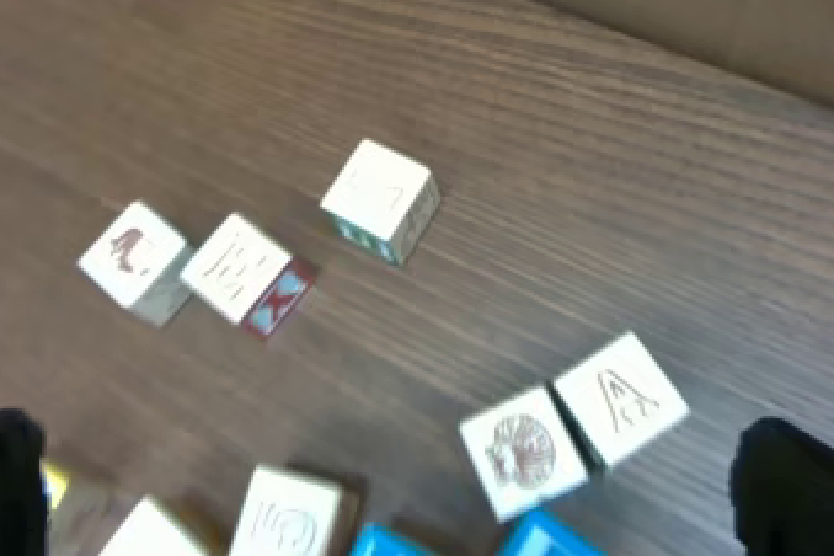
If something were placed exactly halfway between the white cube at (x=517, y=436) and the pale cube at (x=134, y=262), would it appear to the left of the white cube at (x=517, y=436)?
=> yes
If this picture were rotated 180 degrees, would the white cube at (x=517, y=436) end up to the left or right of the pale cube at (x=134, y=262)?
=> left
